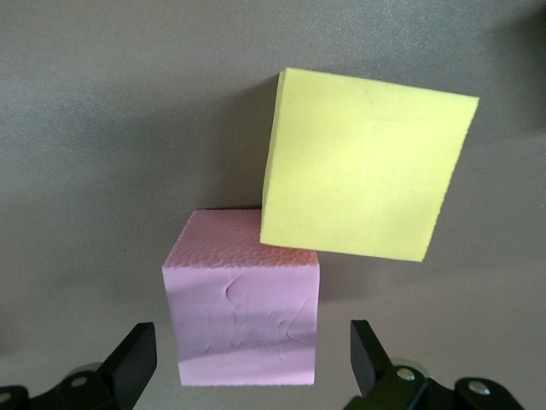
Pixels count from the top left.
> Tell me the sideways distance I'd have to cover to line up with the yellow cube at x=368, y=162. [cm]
I'd say 4.1cm to the right.
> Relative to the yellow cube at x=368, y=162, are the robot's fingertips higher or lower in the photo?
The robot's fingertips are lower in the photo.
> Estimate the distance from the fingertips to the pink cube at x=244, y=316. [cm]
Approximately 3.6cm.
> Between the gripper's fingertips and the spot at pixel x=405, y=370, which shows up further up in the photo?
The gripper's fingertips are further up in the photo.
